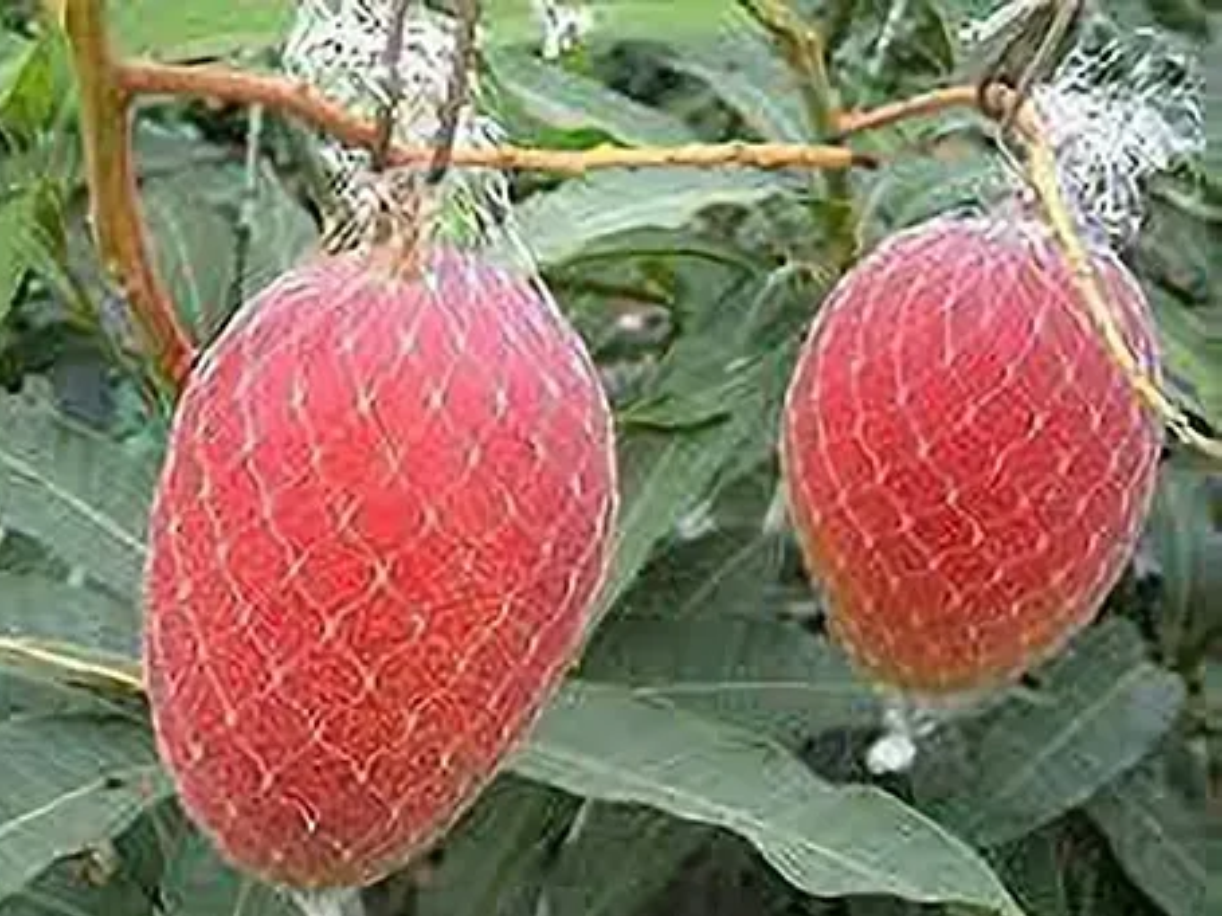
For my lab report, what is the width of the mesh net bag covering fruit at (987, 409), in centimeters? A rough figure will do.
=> I'd estimate 8 centimeters.
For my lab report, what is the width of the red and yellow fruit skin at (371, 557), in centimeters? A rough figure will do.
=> I'd estimate 9 centimeters.
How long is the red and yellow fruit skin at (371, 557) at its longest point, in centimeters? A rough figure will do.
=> Probably 13 centimeters.
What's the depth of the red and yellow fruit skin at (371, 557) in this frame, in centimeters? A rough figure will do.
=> It's roughly 97 centimeters from the lens.
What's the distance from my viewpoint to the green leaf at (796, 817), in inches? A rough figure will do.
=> The green leaf at (796, 817) sits about 47 inches away.
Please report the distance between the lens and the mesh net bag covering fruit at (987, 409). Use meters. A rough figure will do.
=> Somewhere near 1.06 meters.
